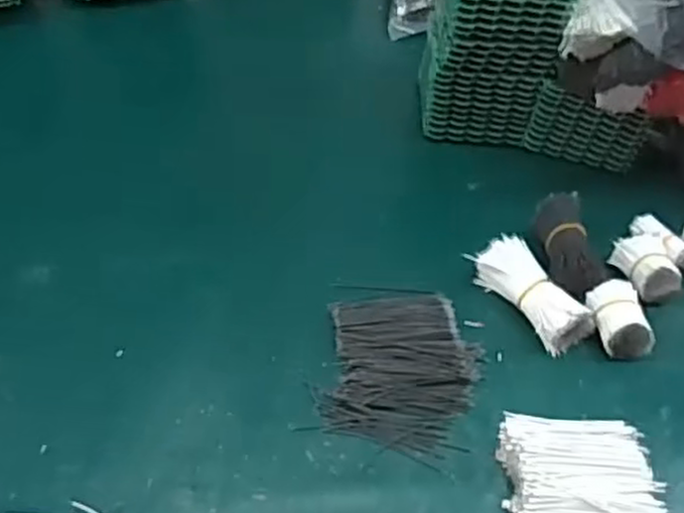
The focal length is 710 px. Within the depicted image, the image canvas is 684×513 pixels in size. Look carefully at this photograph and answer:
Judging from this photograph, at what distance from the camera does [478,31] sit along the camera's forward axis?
1.986 ft

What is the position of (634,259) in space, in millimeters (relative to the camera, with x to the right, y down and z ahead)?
(228, 2, 585)

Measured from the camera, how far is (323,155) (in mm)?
1186

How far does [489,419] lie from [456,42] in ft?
1.035

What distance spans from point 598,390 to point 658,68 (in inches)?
10.04

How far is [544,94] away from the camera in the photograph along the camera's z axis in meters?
0.649

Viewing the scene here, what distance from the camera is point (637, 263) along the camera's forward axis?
0.581m

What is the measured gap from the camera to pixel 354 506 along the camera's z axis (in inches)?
17.73

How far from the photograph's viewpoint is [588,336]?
55.3 cm

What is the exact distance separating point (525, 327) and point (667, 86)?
0.227 metres

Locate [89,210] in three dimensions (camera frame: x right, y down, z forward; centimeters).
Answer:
(-38.6, -7.0, 105.0)

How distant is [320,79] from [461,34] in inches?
20.70

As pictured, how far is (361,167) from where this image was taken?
3.941 feet

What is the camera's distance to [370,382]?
503 millimetres

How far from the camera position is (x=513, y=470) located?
1.545 ft

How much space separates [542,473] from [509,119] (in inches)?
13.28

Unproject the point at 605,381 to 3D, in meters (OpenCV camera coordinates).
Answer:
(0.188, 0.091, 0.537)
